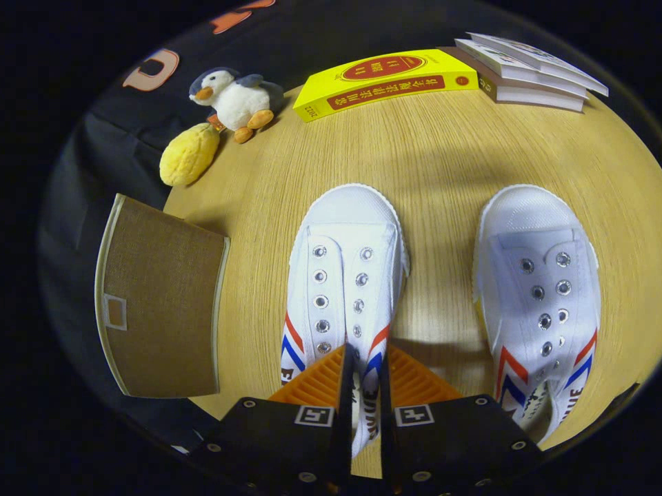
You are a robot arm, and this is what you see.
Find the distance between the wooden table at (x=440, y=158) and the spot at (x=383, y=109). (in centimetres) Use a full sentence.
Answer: The real-world distance between the wooden table at (x=440, y=158) and the spot at (x=383, y=109) is approximately 13 cm.
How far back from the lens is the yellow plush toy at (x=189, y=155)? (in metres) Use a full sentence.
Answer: The distance from the camera to the yellow plush toy at (x=189, y=155) is 0.37 m.
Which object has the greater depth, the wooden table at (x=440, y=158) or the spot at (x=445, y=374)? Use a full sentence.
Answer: Comparing how far the wooden table at (x=440, y=158) and the spot at (x=445, y=374) are from the camera, the farther is the wooden table at (x=440, y=158).
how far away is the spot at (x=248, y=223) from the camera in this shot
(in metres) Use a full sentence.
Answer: The camera is separated from the spot at (x=248, y=223) by 0.28 m.
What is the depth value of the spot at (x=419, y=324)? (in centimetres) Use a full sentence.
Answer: The estimated depth of the spot at (x=419, y=324) from the camera is 14 cm.
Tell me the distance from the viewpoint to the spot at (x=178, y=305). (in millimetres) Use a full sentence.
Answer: Measured from the camera, the spot at (x=178, y=305) is 216 mm away.
